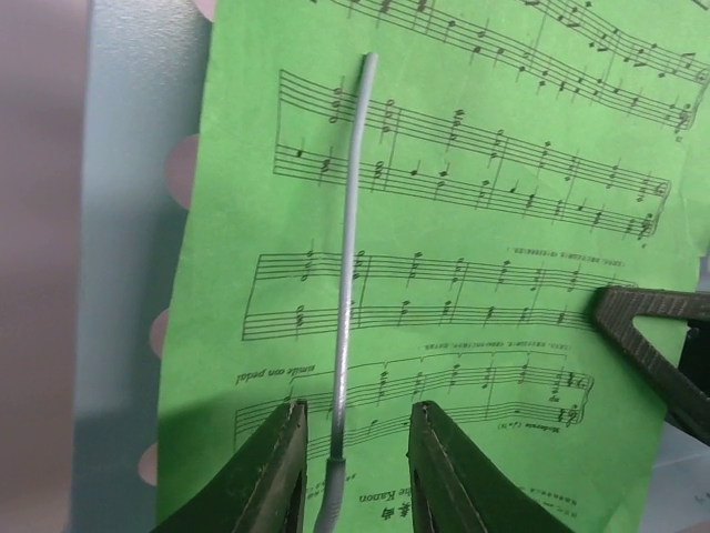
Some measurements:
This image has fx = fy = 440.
> Please give the horizontal and the vertical move that line up the jaws with the sheet music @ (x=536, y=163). (Unit: metres)
right 0.061 m / up 0.042 m
> Tool tip moves 0.1 m along its heading. Still short of the sheet music afterwards?
nope
